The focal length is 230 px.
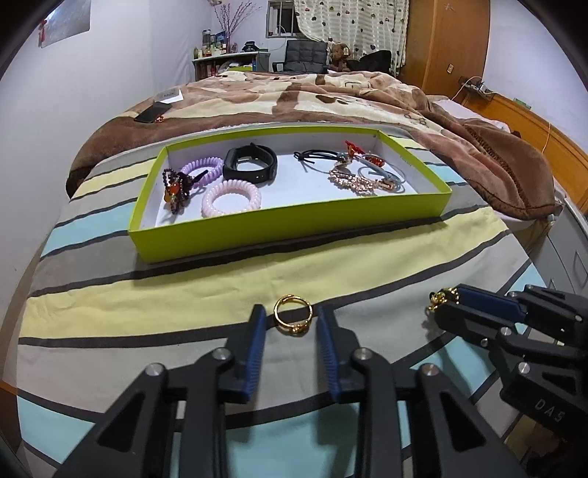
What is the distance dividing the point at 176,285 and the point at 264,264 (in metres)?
0.061

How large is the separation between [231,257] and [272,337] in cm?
6.2

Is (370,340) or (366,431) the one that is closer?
(366,431)

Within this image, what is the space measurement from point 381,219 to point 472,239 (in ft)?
0.378

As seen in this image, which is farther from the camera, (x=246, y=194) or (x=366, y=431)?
(x=246, y=194)

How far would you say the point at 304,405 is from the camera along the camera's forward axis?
9.4 centimetres

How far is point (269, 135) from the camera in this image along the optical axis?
24.0cm

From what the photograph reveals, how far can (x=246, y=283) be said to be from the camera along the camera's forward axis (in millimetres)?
139

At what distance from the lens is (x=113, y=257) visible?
5.70 inches

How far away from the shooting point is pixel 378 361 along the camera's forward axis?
0.071m

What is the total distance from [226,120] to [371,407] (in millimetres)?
586

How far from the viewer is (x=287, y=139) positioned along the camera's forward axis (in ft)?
0.812

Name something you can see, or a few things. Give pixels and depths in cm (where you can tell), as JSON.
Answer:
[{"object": "green tray", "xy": [287, 228], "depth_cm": 15.2}, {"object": "striped bedsheet", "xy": [147, 294], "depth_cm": 12.8}, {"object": "beaded bracelet", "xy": [176, 185]}, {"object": "black band", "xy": [250, 165]}, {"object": "gold ring", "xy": [293, 315]}]

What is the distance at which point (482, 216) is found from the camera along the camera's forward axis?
0.208 meters

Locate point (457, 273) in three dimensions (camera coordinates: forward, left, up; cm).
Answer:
(15.2, -13.9, -1.7)

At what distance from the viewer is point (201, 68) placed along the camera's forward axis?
1.688 metres

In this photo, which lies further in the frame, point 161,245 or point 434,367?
point 161,245

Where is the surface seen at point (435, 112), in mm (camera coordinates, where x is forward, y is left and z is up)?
(908, -824, 797)
